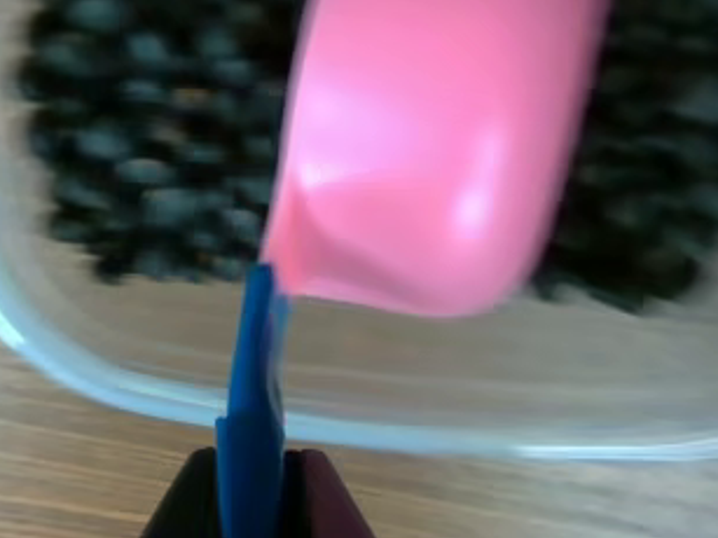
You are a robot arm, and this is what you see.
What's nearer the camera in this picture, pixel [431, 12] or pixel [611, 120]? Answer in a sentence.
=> Pixel [431, 12] is in front.
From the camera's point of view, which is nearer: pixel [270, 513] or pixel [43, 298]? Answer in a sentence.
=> Pixel [270, 513] is the nearer one.
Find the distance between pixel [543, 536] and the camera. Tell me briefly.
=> 25.0 cm.
